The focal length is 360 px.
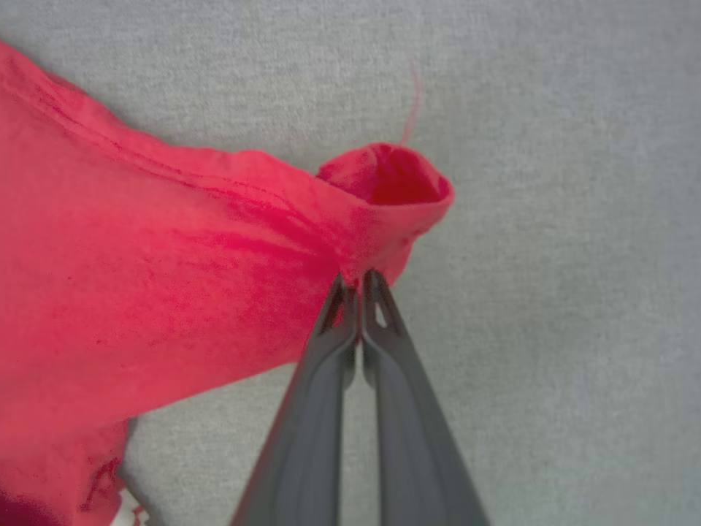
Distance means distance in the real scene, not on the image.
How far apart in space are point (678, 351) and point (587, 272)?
0.214ft

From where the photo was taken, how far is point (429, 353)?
165 millimetres

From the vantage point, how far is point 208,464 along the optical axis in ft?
0.55

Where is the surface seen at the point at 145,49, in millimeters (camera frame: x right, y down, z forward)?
(-93, -97, 158)

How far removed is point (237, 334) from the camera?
165 mm

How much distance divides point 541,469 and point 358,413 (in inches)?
3.84

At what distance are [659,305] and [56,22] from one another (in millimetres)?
316

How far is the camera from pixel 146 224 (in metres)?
0.16

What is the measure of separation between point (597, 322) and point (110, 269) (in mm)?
227

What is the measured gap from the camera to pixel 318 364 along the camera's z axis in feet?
0.24

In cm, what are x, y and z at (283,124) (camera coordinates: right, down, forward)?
(-3.0, -6.2, 15.9)

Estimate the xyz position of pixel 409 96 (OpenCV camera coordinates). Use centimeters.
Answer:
(2.6, -7.5, 15.9)

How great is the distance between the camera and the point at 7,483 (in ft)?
0.55

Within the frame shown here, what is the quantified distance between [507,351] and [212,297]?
13.8 centimetres

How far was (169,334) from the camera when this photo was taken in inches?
6.47

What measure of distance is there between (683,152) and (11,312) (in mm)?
325

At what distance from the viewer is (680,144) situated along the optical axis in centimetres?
16.4

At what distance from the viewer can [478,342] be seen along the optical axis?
166 mm
